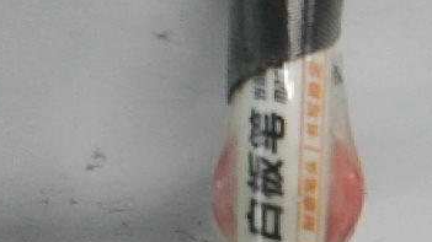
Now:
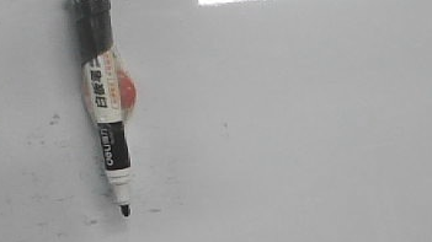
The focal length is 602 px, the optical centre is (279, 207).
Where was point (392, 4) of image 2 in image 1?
out of view
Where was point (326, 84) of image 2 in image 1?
out of view
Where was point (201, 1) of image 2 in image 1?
out of view
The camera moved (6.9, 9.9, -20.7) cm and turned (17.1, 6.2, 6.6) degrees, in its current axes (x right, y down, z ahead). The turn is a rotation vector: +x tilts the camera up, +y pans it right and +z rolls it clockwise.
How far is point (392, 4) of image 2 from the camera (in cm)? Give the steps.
Same point in image 1: out of view, so can't triangulate
Depth ≈ 37.4 cm
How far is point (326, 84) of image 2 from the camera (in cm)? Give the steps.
Same point in image 1: out of view, so can't triangulate
Depth ≈ 38.2 cm
